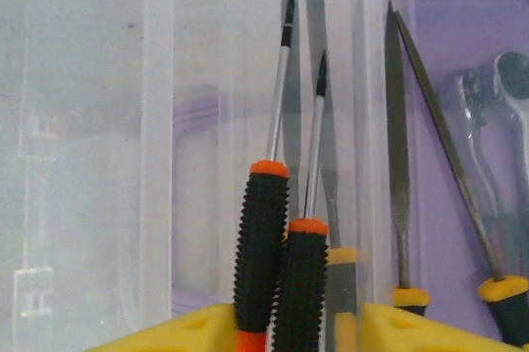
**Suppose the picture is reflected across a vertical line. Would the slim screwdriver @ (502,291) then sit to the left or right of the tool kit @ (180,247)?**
left

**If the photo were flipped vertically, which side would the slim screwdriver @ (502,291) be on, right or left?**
right

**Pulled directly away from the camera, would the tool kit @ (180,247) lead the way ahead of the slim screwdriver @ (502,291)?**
yes

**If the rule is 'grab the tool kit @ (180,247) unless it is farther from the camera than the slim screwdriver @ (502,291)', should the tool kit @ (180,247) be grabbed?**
no

